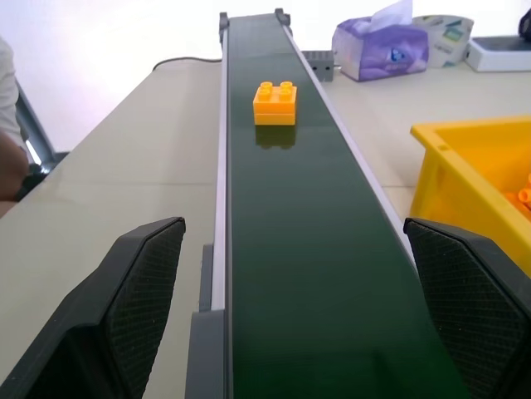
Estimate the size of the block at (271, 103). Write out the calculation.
Physical span ~ 3.0 cm
Endpoints: (253, 103), (295, 103)
Apparent span = 295 - 253 = 42 px
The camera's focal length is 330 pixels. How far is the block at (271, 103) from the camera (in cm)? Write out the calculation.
Distance = focal length * physical span / apparent span = 330 * 3.0 / 42 = 23.6 cm
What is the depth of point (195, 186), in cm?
31.0
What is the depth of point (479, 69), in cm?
49.2
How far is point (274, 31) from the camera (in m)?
0.485
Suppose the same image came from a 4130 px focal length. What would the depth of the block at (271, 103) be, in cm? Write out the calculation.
Distance = focal length * physical span / apparent span = 4130 * 3.0 / 42 = 295.0 cm
